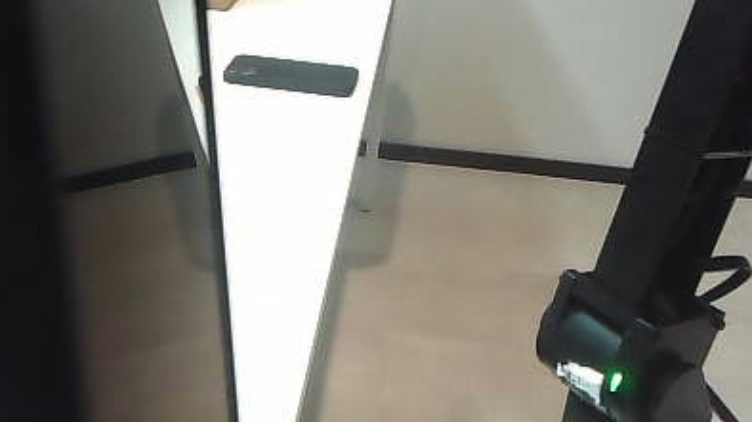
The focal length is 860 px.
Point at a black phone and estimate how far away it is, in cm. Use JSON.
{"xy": [249, 69], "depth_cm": 110.3}
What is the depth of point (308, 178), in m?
0.870
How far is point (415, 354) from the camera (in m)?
1.749
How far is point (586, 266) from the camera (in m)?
2.060
